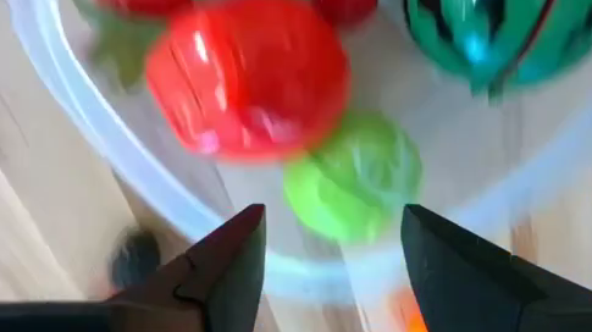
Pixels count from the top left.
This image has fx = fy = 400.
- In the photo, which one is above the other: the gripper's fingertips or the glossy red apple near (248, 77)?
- The glossy red apple near (248, 77)
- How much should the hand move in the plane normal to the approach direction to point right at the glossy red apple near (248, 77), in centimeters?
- Left by 2.6 centimeters; up by 3.9 centimeters
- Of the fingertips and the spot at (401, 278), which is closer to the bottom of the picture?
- The spot at (401, 278)
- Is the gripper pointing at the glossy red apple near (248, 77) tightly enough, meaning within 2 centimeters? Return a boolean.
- False
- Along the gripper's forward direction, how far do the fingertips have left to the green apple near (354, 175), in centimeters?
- 3.3 centimeters
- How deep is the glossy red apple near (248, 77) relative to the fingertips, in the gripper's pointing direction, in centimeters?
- 1.1 centimeters
